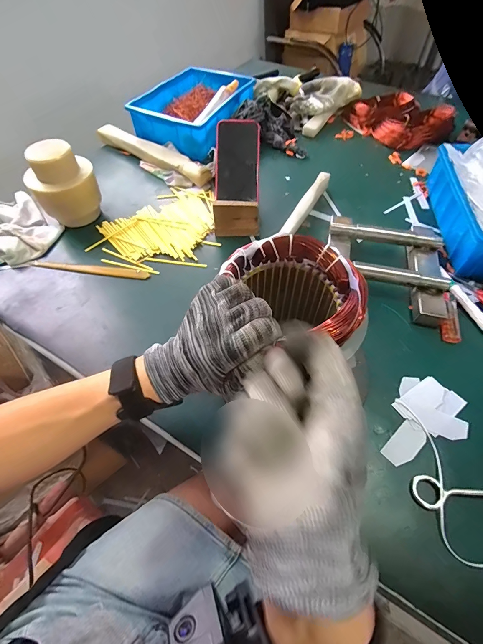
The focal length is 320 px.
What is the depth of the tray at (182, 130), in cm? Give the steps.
Endpoints: (125, 104), (241, 104)
True size ≈ 28.3 cm
Size in the image = 241 - 125 = 116 px
Distance from the camera = focal length × true size / size in the image = 320 × 28.3 / 116 = 78.1 cm
